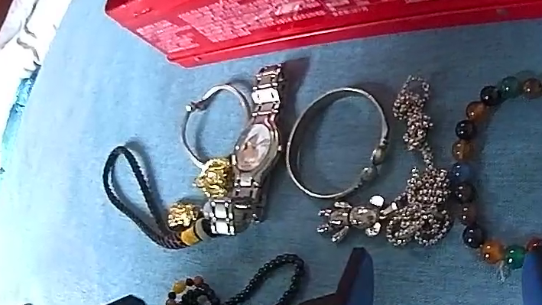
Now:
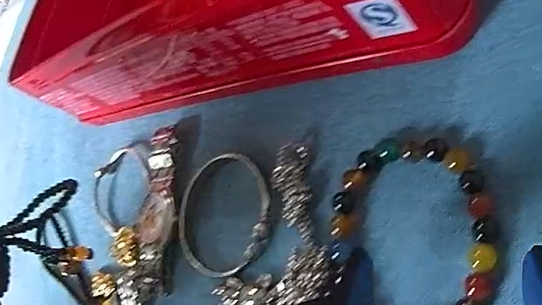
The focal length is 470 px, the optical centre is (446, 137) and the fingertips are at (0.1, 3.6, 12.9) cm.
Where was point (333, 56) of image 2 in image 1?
[462, 5]
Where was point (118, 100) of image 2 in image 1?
[224, 37]
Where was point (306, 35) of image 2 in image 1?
out of view
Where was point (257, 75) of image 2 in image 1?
[379, 19]
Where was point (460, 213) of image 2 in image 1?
out of view
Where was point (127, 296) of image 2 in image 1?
[222, 218]
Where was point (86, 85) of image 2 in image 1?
[195, 17]
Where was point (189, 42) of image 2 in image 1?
out of view
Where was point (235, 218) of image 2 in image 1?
[347, 147]
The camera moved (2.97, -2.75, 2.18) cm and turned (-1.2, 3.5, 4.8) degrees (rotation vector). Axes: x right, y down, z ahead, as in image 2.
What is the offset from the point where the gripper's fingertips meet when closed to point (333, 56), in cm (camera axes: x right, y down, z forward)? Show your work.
In image 1: (462, 5)
Lens distortion: small
Without the rotation = (462, 5) rotated by (1.2, -3.5, -4.8) degrees = (422, -5)
Shift in x = 422 - 333 = 89 px
Pixels from centre = 422 - 446 = -24 px
Depth = (focal length * move right - pixels from centre * move ahead) / shift = (470 * 2.97 - (-24) * 2.18) / 89 = (1395.9 - (-52.32)) / 89 = 1448.22 / 89 = 16.3 cm
Right of the camera = (x - centre x) * depth / focal length = (333 - 446) * 16.3 / 470 = -3.9 cm
Down from the camera = (y - centre y) * depth / focal length = (56 - 137) * 16.3 / 470 = -2.8 cm
Offset = (right, down, depth) - fingertips = (-3.9, -2.8, 16.3) - (0.1, 3.6, 12.9) = (-4.0, -6.4, 3.4) cm
Is that point where the fingertips would close? no
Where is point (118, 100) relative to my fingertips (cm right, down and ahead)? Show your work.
In image 1: (224, 37)
Lens distortion: too large to triangulate
Depth ~ 19.0 cm
Right of the camera ~ -16.2 cm
Down from the camera ~ -1.8 cm
Offset = (right, down, depth) - fingertips = (-16.2, -1.8, 19.0) - (0.1, 3.6, 12.9) = (-16.3, -5.4, 6.1) cm
Is that point where the fingertips would close? no
